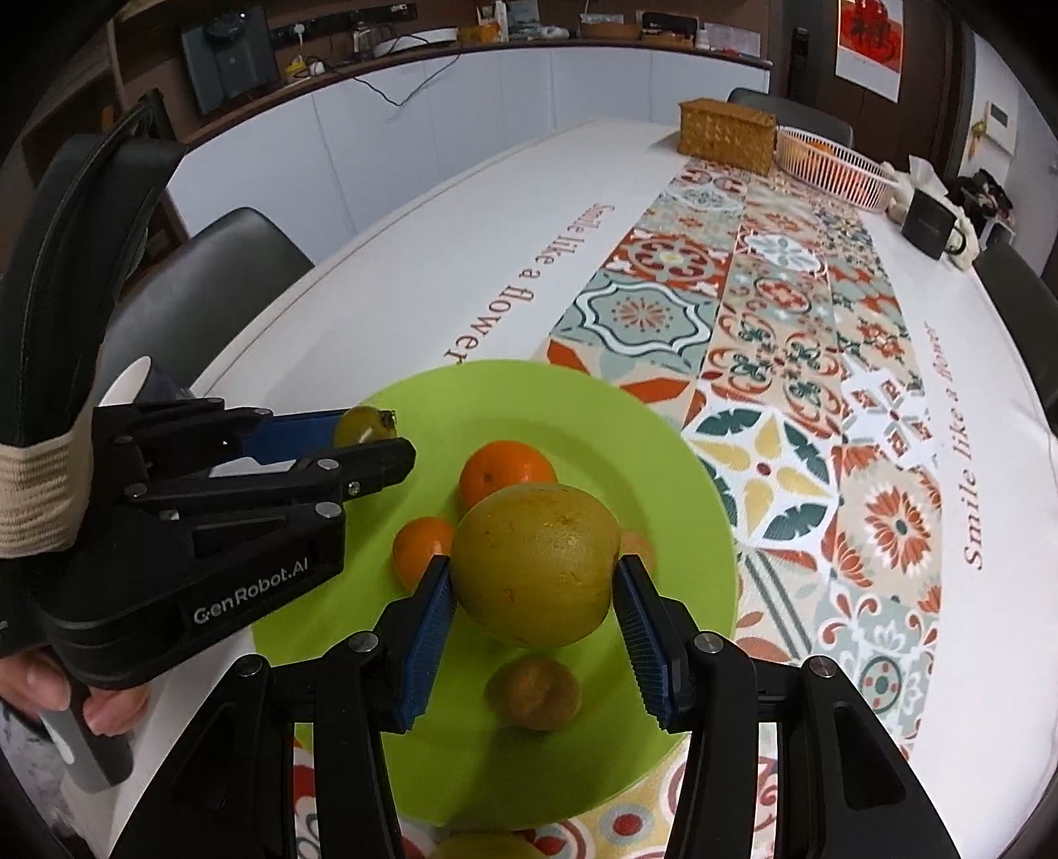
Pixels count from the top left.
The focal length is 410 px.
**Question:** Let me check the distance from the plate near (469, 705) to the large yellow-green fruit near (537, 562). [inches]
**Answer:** Best guess: 3.5 in.

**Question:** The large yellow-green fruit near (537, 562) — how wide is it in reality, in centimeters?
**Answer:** The large yellow-green fruit near (537, 562): about 4.3 cm.

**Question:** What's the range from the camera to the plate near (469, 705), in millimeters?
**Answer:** 137 mm.

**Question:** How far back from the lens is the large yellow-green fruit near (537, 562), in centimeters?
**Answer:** About 9.5 cm from the camera.

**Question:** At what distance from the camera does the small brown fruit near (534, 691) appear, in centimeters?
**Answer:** It's roughly 12.0 cm from the lens.

